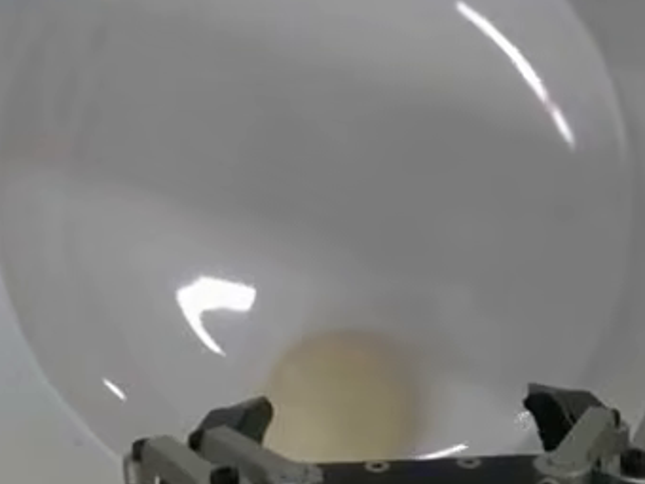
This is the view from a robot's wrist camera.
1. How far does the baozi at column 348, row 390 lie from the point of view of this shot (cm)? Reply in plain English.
31.9 cm, roughly.
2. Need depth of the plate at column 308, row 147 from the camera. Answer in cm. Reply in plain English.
It's roughly 32.4 cm from the lens.
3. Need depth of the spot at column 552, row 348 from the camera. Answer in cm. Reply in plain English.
32.3 cm.
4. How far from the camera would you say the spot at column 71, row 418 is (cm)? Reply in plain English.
I'd say 32.4 cm.
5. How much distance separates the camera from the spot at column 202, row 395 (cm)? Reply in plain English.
32.5 cm.
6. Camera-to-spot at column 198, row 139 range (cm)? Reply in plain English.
The spot at column 198, row 139 sits about 32.3 cm away.
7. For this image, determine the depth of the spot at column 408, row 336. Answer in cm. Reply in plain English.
Approximately 32.5 cm.
